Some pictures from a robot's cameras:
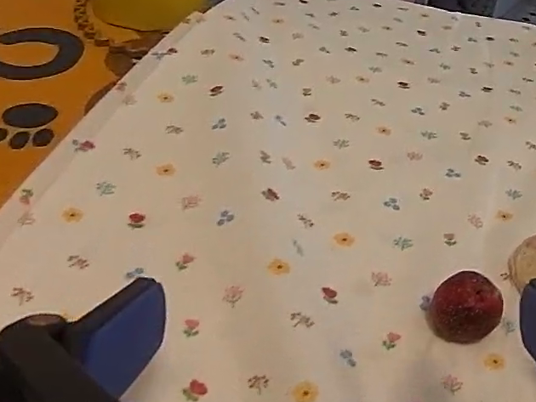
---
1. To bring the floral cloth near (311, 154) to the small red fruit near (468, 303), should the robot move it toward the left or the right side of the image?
right
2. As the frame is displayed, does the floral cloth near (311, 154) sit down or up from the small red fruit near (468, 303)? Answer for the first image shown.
up
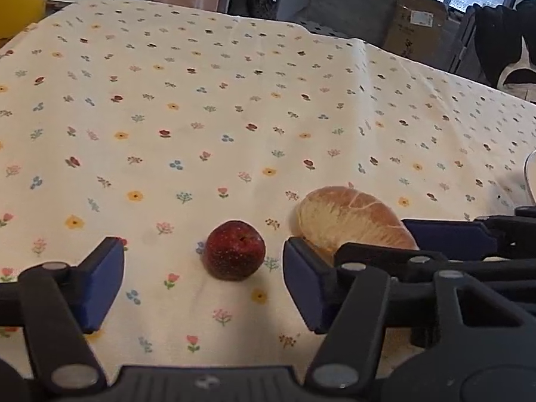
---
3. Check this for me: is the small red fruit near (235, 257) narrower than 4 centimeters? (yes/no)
Yes
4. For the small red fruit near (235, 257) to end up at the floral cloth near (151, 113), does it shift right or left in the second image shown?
left
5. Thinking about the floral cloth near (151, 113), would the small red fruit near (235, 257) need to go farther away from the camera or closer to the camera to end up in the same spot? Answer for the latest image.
farther
